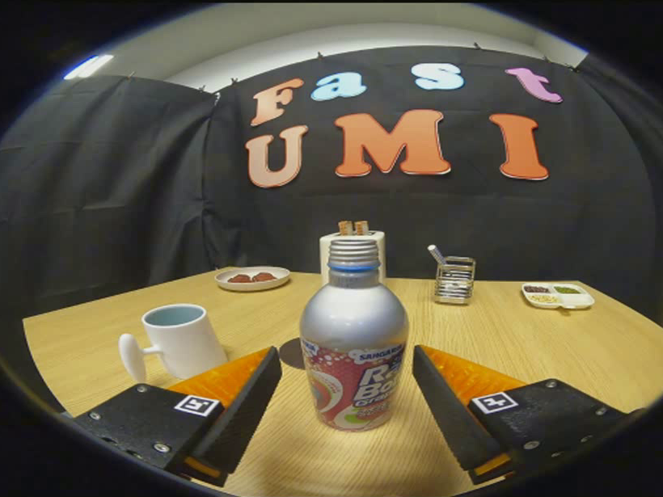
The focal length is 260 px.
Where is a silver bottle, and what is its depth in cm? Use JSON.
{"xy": [354, 340], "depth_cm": 13.9}
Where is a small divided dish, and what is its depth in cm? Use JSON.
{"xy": [558, 295], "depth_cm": 43.9}
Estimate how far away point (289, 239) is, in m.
0.944
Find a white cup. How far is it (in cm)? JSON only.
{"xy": [182, 340], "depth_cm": 21.5}
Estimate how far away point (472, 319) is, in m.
0.420
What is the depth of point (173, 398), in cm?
7.2
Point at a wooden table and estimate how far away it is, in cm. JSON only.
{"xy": [542, 347], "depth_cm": 27.7}
